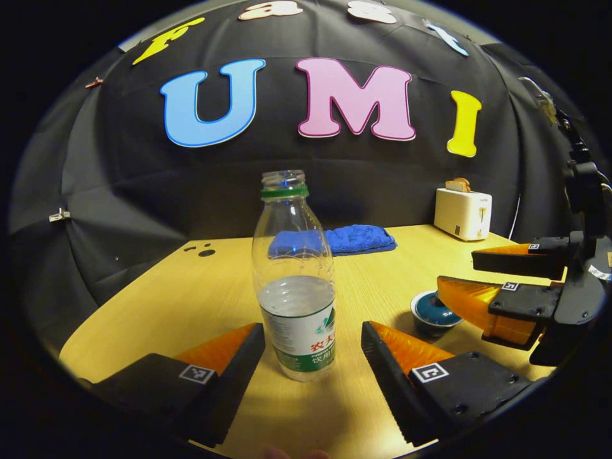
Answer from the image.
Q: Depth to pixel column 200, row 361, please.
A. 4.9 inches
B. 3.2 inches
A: B
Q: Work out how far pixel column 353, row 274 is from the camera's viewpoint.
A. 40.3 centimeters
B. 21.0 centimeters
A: A
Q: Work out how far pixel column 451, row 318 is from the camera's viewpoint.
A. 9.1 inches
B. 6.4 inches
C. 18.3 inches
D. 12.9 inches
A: B
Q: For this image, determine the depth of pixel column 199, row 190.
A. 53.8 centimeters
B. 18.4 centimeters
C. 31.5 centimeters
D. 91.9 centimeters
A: A
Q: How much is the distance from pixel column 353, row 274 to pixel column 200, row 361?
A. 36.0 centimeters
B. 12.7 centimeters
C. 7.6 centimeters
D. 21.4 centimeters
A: A
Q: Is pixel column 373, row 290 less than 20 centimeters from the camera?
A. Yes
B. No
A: B
